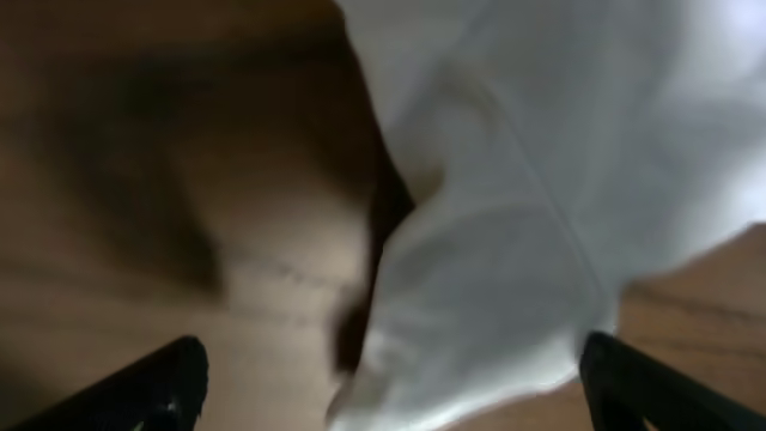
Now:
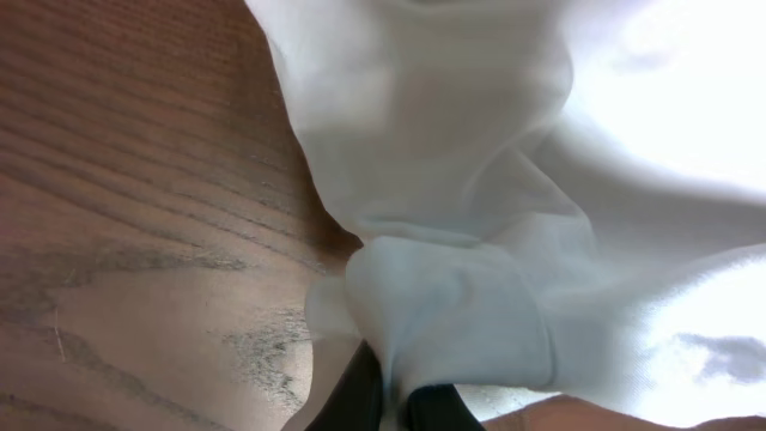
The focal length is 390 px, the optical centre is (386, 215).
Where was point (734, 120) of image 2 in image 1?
out of view
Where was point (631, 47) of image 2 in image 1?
out of view
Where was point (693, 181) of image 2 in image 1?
out of view
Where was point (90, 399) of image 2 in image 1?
out of view
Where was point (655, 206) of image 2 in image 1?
out of view
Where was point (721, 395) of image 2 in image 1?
out of view
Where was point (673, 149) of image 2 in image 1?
out of view
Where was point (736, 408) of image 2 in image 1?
out of view
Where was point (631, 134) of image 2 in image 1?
out of view
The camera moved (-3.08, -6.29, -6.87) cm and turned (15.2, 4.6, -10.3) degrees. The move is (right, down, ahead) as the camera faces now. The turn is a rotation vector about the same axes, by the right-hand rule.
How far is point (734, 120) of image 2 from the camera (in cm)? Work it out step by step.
Same point in image 1: out of view, so can't triangulate
Depth by eye ≈ 15.9 cm
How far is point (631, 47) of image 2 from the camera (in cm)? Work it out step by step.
Same point in image 1: out of view, so can't triangulate
Depth by eye ≈ 14.8 cm
